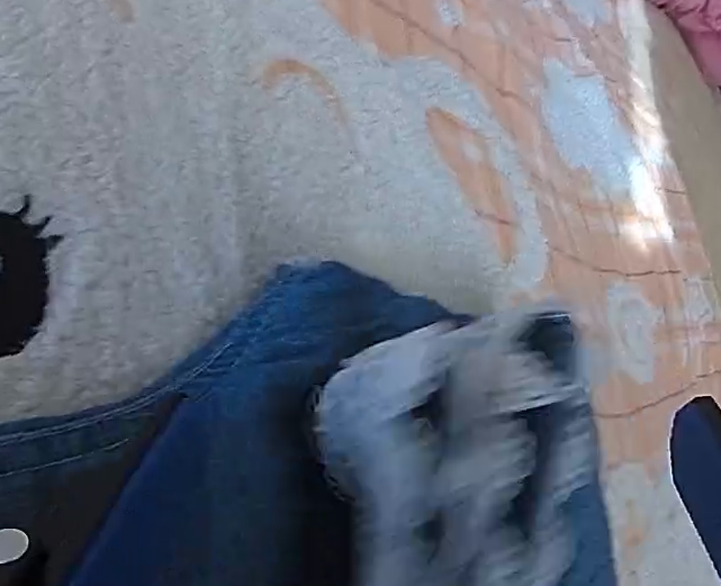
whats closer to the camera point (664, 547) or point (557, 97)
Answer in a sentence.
Comparing point (664, 547) and point (557, 97), the smaller distance from the camera belongs to point (664, 547).
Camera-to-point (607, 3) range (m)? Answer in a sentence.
The range from the camera to point (607, 3) is 0.577 metres.
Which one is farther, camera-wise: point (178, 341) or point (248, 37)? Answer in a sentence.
Of point (178, 341) and point (248, 37), the one farther from the camera is point (248, 37).
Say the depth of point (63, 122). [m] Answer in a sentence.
Point (63, 122) has a depth from the camera of 0.147 metres.
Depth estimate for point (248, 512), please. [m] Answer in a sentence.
Point (248, 512) lies at roughly 0.134 metres from the camera.
